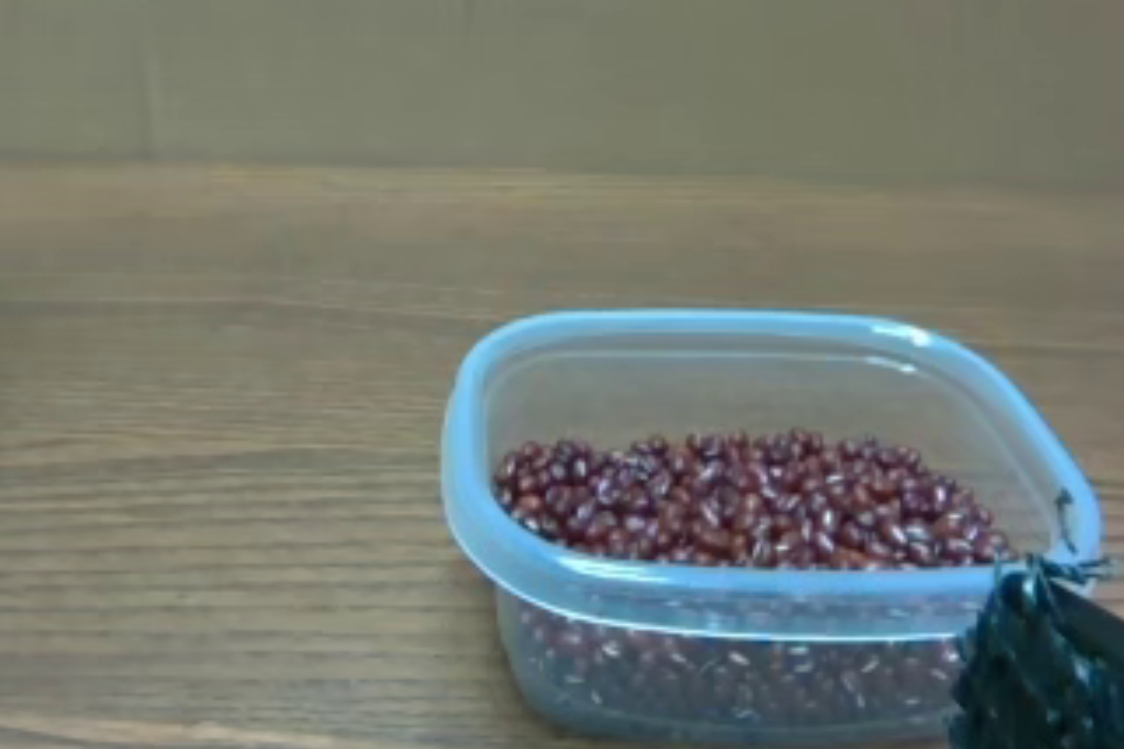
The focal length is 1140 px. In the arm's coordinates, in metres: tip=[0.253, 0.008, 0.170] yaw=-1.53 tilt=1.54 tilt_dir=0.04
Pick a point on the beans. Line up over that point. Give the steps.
Beans: at (747, 498)
Where the gripper would land: below the picture
Error right in the picture ≈ 0.091 m
Error up in the picture ≈ 0.178 m
Picture right, in the arm's axes = (cos(yaw), sin(yaw)) = (cos(-1.53), sin(-1.53)) = (0.041, -0.999)
Picture up, in the arm's axes = (-sin(yaw), cos(yaw)) = (0.999, 0.041)
Move = error right × picture right + error up × picture up = 0.091 × (0.041, -0.999) + 0.178 × (0.999, 0.041) = (0.182, -0.084) m
Target = tip + move = (0.253, 0.008) + (0.182, -0.084) = (0.435, -0.076) m
Distance to move = √(0.182² + (-0.084)²) = 0.200 m
Lined up to begin with (within 0.02 m)? 0.200 ≥ 0.02, so no
